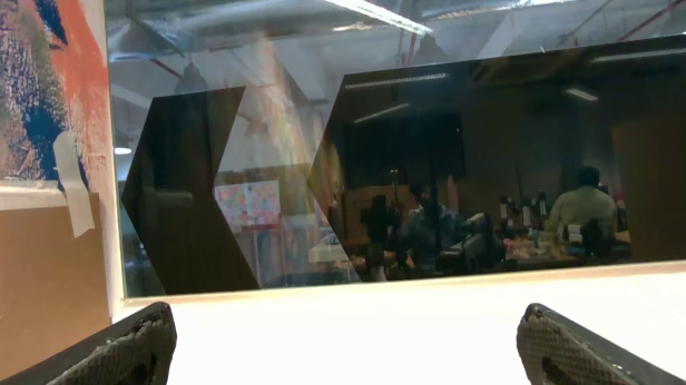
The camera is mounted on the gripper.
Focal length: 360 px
Input: Depth to the point at [47, 343], please.
Output: 0.571 metres.
Input: What's the camera's distance to the point at [109, 72]?
Output: 0.766 metres.
Input: The point at [39, 33] to the point at [616, 42], how far?
Output: 1.042 metres.
Input: Report the depth value at the point at [609, 193].
Output: 0.678 metres.
Input: What distance is the point at [39, 33] from the camera at?
Output: 0.622 metres.
Input: I'm checking: the point at [295, 254] further than 1.6 metres from the camera?
Output: No.
